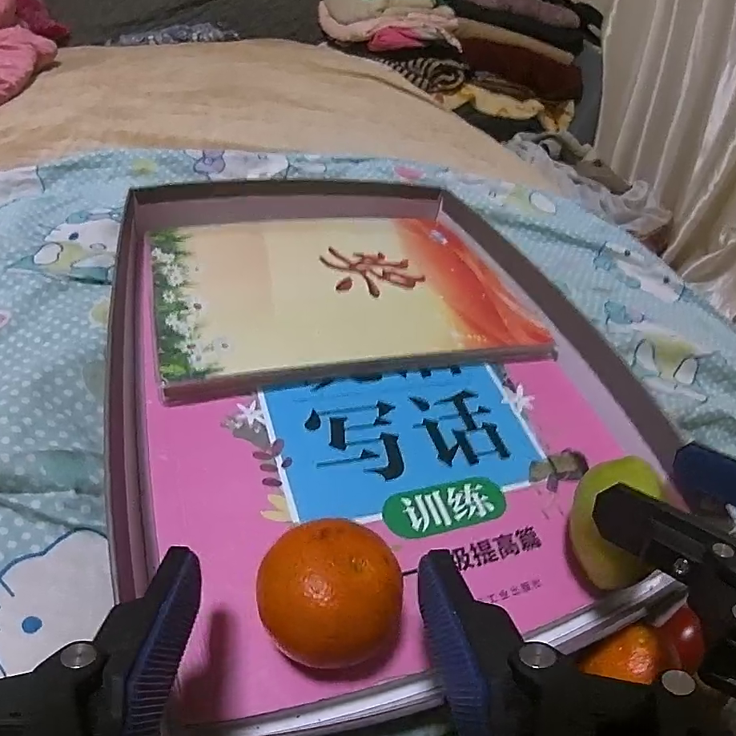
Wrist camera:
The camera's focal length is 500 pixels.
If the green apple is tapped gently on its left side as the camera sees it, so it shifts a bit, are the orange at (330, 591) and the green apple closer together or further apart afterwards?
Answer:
further apart
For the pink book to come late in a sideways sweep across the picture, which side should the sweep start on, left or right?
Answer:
right
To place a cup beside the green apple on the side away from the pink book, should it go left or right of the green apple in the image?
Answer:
right
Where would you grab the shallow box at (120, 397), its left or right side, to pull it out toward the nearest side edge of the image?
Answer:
left
